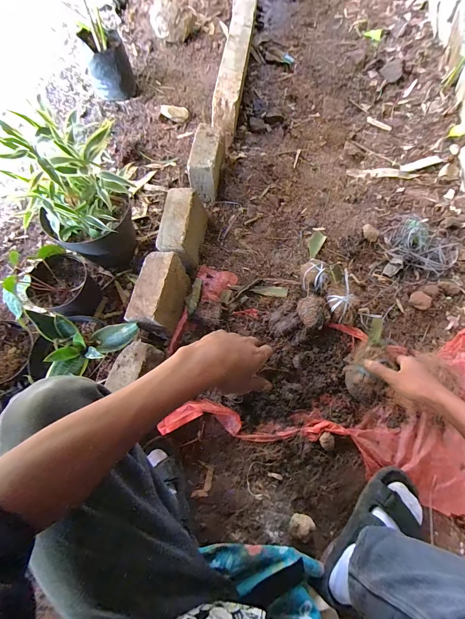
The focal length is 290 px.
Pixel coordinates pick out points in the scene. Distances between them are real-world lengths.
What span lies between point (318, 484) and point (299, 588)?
0.618ft

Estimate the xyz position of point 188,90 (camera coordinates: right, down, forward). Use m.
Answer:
(-0.173, -0.855, 1.148)

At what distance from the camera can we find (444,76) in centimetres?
110.9

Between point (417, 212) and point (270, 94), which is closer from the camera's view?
point (417, 212)

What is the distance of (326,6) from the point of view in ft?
4.218

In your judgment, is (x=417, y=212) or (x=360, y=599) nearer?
(x=360, y=599)

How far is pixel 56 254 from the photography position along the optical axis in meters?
0.759

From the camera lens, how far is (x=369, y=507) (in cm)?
59.8

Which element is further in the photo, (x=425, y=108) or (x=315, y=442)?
(x=425, y=108)

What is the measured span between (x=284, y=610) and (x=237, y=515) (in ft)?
0.582

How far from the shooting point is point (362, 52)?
3.853 ft

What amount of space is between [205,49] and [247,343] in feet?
4.672

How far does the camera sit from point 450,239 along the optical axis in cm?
83.8

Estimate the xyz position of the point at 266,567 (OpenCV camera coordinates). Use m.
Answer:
(0.057, 0.432, 0.492)

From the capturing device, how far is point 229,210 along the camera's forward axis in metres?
0.922

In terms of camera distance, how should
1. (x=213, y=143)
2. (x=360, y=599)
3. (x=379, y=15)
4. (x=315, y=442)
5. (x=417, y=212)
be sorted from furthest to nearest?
1. (x=379, y=15)
2. (x=417, y=212)
3. (x=213, y=143)
4. (x=315, y=442)
5. (x=360, y=599)

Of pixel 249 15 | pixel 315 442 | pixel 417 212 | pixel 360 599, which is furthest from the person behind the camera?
pixel 249 15

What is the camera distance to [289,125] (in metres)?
1.059

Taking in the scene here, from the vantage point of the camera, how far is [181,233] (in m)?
0.734

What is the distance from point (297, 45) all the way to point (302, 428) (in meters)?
1.467

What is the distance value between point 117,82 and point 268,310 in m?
0.987

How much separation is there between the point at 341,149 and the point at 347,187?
16.1cm

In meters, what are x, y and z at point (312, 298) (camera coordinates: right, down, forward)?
(0.202, -0.027, 0.745)
